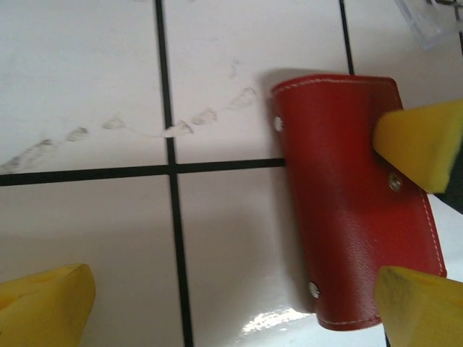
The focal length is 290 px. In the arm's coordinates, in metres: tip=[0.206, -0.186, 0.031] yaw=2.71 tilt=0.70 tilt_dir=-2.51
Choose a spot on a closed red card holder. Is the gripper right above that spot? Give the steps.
Closed red card holder: pixel (347, 210)
Where the gripper would land: (212, 267)
Offset right in the image ≈ 0.051 m
Offset up in the image ≈ 0.023 m
Image right, in the arm's axes = (cos(yaw), sin(yaw)) = (cos(2.71), sin(2.71)) = (-0.908, 0.418)
Image up, in the arm's axes = (-sin(yaw), cos(yaw)) = (-0.418, -0.908)
Move = offset right × image right + offset up × image up = 0.051 × (-0.908, 0.418) + 0.023 × (-0.418, -0.908) = (-0.056, 0.000) m
New position = tip + move = (0.206, -0.186) + (-0.056, 0.000) = (0.150, -0.186) m
Distance to move = √((-0.056)² + 0.000²) = 0.056 m
Lined up (within 0.02 m)? 0.056 ≥ 0.02, so no
